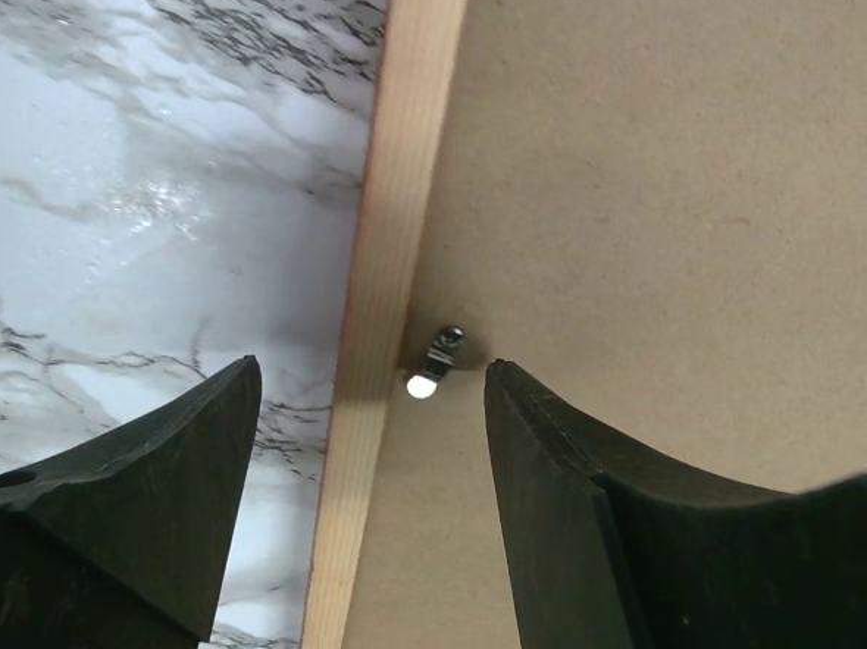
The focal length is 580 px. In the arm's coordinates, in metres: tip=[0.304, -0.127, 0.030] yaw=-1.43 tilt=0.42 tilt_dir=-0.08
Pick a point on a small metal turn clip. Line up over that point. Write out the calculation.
Small metal turn clip: pixel (441, 356)
Going straight down, the gripper lands at: (375, 365)
Offset right in the picture ~ 0.018 m
Offset up in the picture ~ 0.000 m
Picture right, in the arm's axes = (cos(yaw), sin(yaw)) = (cos(-1.43), sin(-1.43)) = (0.140, -0.990)
Picture up, in the arm's axes = (-sin(yaw), cos(yaw)) = (0.990, 0.140)
Move = offset right * picture right + offset up * picture up = 0.018 * (0.140, -0.990) + 0.000 * (0.990, 0.140) = (0.003, -0.018) m
Goal = tip + move = (0.304, -0.127) + (0.003, -0.018) = (0.307, -0.145) m
Length of the move = sqrt(0.003**2 + (-0.018)**2) = 0.018 m
Already lined up (within 0.02 m)? 0.018 < 0.02, so yes
